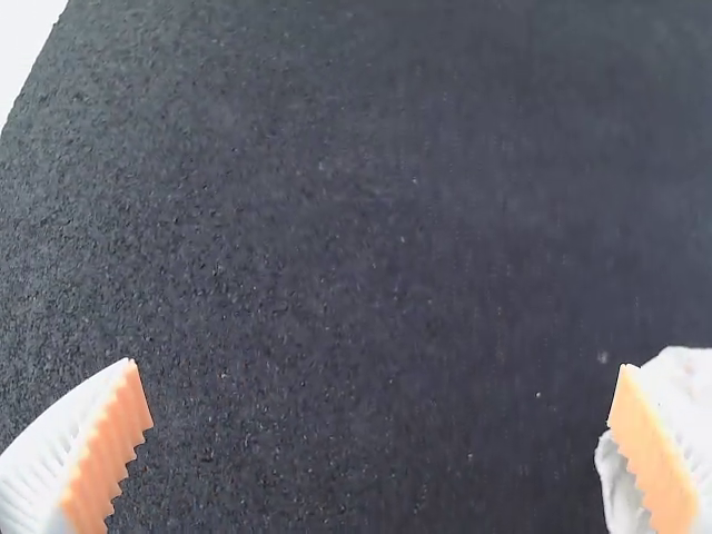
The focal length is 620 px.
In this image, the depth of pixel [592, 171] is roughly 0.29 m.
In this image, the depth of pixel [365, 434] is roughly 0.21 m.
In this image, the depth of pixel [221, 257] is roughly 0.23 m.
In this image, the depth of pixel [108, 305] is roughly 0.22 m.
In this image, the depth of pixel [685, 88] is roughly 0.34 m.
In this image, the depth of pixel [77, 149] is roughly 0.25 m.
